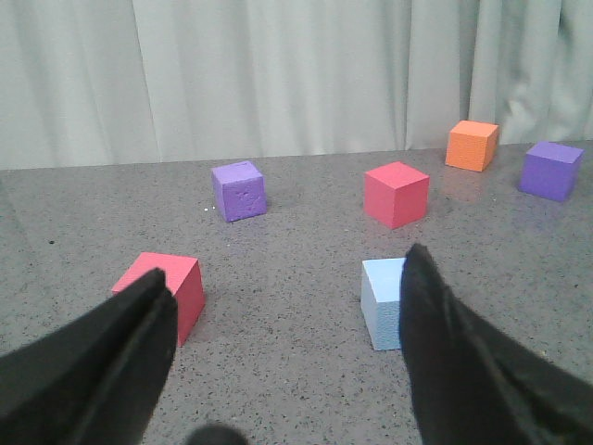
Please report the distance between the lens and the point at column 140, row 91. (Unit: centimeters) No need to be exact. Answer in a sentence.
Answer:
I'd estimate 76 centimetres.
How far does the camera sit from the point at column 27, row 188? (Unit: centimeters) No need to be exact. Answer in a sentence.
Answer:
It's about 75 centimetres away.
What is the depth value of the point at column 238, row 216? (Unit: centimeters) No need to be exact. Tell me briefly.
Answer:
Close to 63 centimetres.
